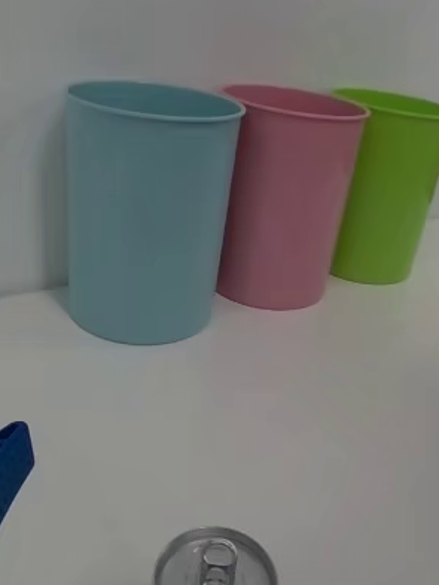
Input: Estimate how far from the lens the spot at (399, 11) is.
(1) 0.374 m
(2) 1.493 m
(3) 0.747 m
Output: 3
Input: Give me the range from the camera to the spot at (404, 490).
(1) 0.151 m
(2) 0.303 m
(3) 0.430 m
(4) 0.214 m
Output: 3
Input: So how far away from us is the spot at (347, 14) in this picture?
(1) 1.360 m
(2) 0.189 m
(3) 0.705 m
(4) 0.365 m
Output: 3
Input: At what distance from the camera does the spot at (249, 177) appear?
(1) 0.598 m
(2) 6.319 m
(3) 2.880 m
(4) 1.313 m
Output: 1
Input: Compute the depth of the spot at (293, 20) in camera coordinates.
(1) 0.140 m
(2) 0.306 m
(3) 0.669 m
Output: 3
Input: How far from the spot at (341, 335) is the spot at (293, 20)?
(1) 0.645 m
(2) 0.214 m
(3) 0.372 m
Output: 3
Input: Tell me how far into the scene the spot at (101, 346) sits, measured from the camera.
(1) 0.570 m
(2) 0.369 m
Output: 1
Input: Tell me how far it is between the spot at (347, 14) and the spot at (404, 490).
(1) 0.151 m
(2) 0.565 m
(3) 0.078 m
(4) 0.292 m
Output: 2
